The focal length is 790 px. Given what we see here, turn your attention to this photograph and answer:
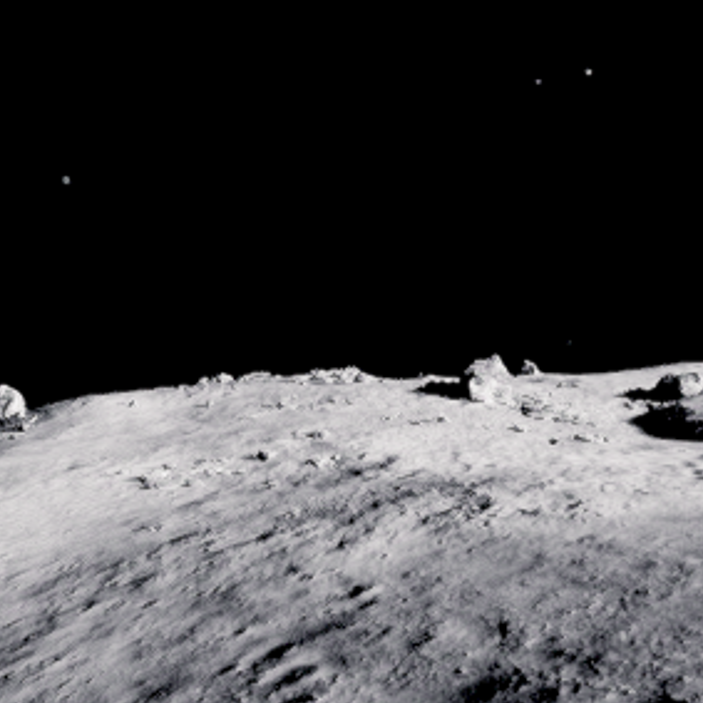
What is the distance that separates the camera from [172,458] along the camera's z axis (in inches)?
1454

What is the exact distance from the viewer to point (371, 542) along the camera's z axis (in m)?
17.2

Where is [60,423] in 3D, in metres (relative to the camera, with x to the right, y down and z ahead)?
(-20.15, 5.20, 53.37)

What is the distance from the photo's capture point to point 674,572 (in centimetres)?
1168

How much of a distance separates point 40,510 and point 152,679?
19.3m

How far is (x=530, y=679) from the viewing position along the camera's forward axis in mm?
8186

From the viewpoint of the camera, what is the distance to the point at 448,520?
18267 mm

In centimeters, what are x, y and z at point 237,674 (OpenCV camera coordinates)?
(-155, 444, 1019)

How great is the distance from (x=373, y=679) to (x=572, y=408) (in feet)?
151

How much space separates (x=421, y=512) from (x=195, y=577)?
6.07 metres

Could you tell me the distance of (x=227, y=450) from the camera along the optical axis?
126 feet

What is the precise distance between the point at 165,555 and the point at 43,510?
1122cm

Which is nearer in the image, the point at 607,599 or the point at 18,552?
the point at 607,599

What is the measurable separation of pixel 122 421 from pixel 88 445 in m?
9.29

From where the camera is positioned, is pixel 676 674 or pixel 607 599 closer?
pixel 676 674

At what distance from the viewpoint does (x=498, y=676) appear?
333 inches

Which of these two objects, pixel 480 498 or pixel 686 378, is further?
pixel 686 378

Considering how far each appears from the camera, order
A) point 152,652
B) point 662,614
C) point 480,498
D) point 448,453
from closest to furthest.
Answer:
point 662,614, point 152,652, point 480,498, point 448,453

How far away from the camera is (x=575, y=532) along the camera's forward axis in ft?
51.2

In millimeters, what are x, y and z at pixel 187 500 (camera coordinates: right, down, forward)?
(-6044, 5593, 28299)

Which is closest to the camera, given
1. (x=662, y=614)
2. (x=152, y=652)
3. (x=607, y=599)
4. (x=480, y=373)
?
(x=662, y=614)

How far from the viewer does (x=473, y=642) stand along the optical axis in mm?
9918

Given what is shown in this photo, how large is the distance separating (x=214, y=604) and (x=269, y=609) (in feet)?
4.63
